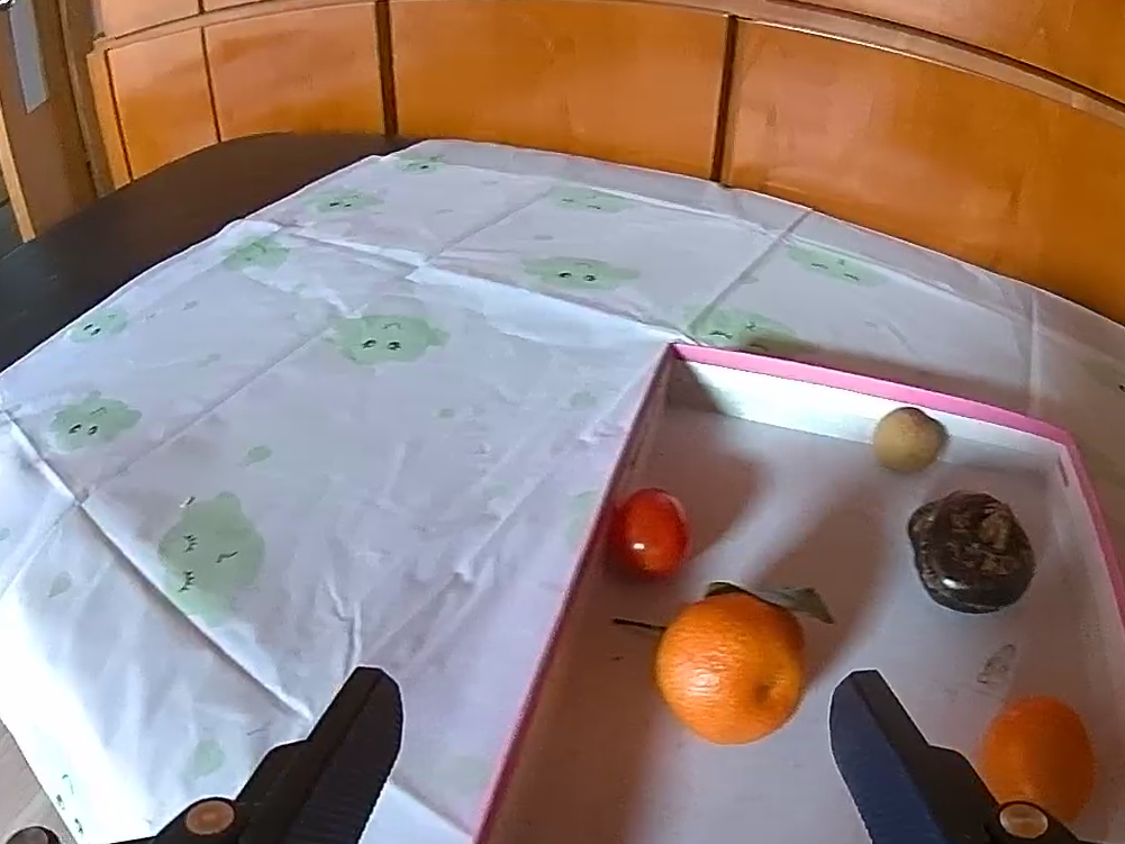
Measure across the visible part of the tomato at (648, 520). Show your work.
Real span ≈ 2.9 cm
Edge pixels: (648, 489), (648, 580)
Apparent span = 580 - 489 = 91 px
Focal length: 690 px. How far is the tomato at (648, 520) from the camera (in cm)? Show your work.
Depth = focal length × real span / apparent span = 690 × 2.9 / 91 = 22.0 cm
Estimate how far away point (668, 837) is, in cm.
16.6
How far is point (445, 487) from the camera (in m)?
0.262
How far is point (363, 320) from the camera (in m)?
0.351
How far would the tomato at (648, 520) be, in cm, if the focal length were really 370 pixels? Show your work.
Depth = focal length × real span / apparent span = 370 × 2.9 / 91 = 11.8 cm
